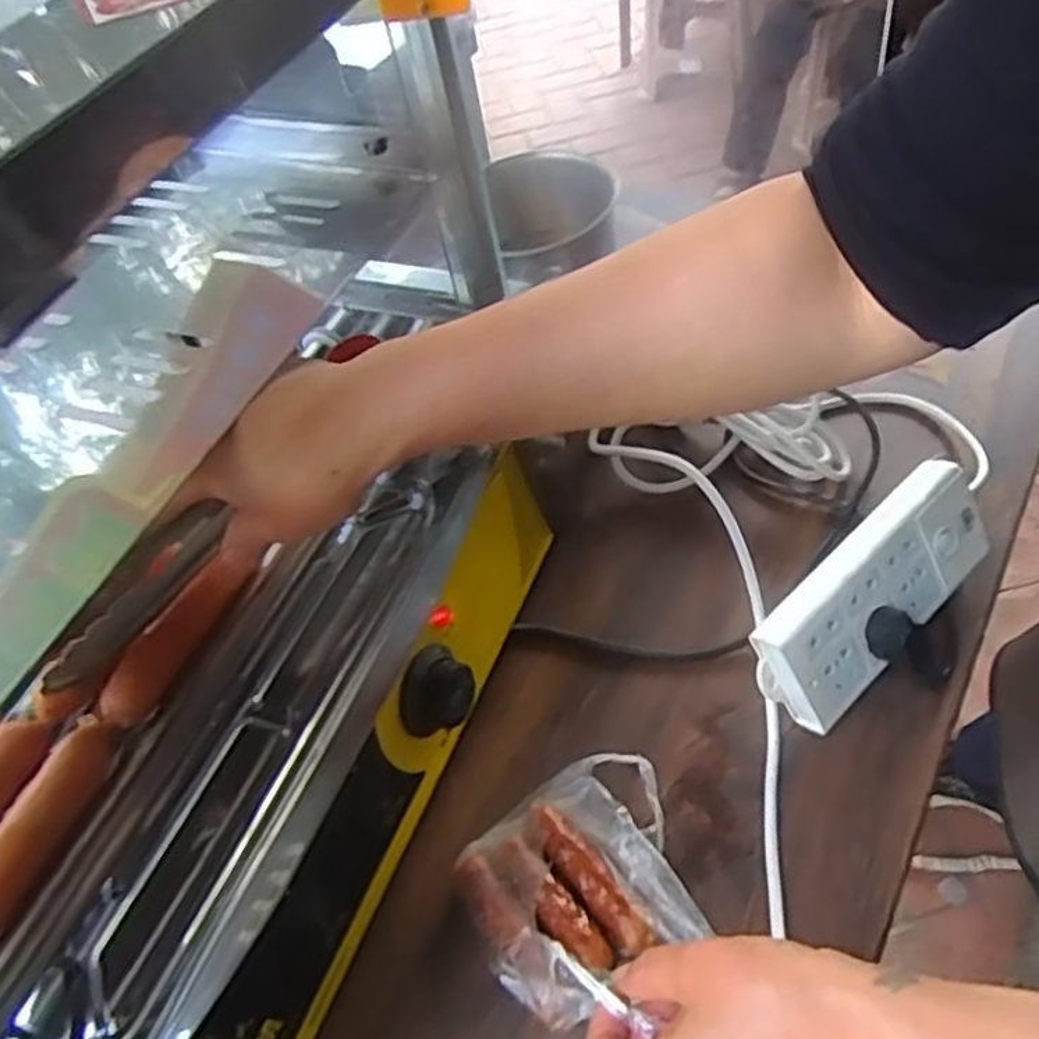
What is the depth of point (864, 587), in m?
0.58
